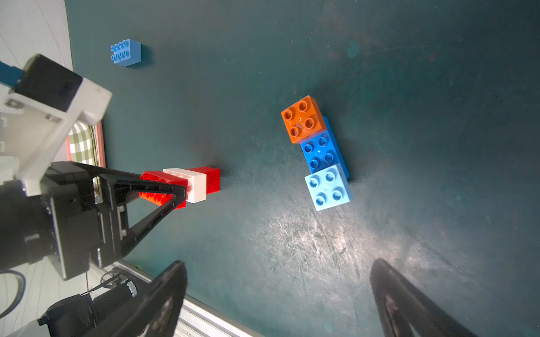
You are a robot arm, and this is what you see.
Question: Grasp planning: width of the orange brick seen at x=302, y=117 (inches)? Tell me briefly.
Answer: roughly 1.3 in

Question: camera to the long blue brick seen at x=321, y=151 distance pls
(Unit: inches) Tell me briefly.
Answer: I'd say 7.5 in.

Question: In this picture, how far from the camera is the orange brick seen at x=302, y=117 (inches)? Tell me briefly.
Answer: Close to 7.0 in.

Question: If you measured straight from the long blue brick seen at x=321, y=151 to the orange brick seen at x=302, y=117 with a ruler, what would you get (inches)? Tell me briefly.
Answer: I get 1.5 in.

